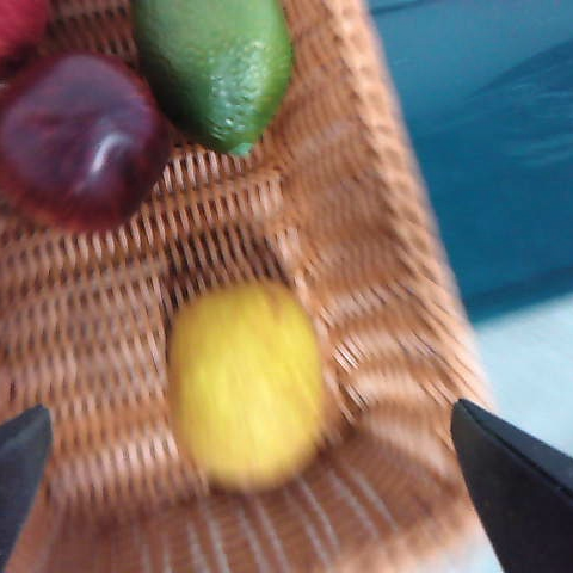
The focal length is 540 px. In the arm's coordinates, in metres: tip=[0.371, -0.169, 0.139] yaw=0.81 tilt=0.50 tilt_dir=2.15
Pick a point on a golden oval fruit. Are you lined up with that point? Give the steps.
Golden oval fruit: at (247, 384)
Going straight down, the gripper lands at: (237, 398)
Offset right in the image ≈ 0.003 m
Offset up in the image ≈ 0.004 m
Image right, in the arm's axes = (cos(yaw), sin(yaw)) = (cos(0.81), sin(0.81)) = (0.689, 0.724)
Image up, in the arm's axes = (-sin(yaw), cos(yaw)) = (-0.724, 0.689)
Move = offset right × image right + offset up × image up = 0.003 × (0.689, 0.724) + 0.004 × (-0.724, 0.689) = (-0.001, 0.005) m
Target = tip + move = (0.371, -0.169) + (-0.001, 0.005) = (0.370, -0.164) m
Length of the move = √((-0.001)² + 0.005²) = 0.005 m
Lined up (within 0.02 m)? 0.005 < 0.02, so yes
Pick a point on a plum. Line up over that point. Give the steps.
Plum: at (78, 136)
Going straight down, the gripper lands at: (237, 398)
Offset right in the image ≈ -0.050 m
Offset up in the image ≈ 0.081 m
Image right, in the arm's axes = (cos(yaw), sin(yaw)) = (cos(0.81), sin(0.81)) = (0.689, 0.724)
Image up, in the arm's axes = (-sin(yaw), cos(yaw)) = (-0.724, 0.689)
Move = offset right × image right + offset up × image up = -0.050 × (0.689, 0.724) + 0.081 × (-0.724, 0.689) = (-0.093, 0.020) m
Target = tip + move = (0.371, -0.169) + (-0.093, 0.020) = (0.278, -0.149) m
Length of the move = √((-0.093)² + 0.020²) = 0.095 m
Already lined up (within 0.02 m)? 0.095 ≥ 0.02, so no
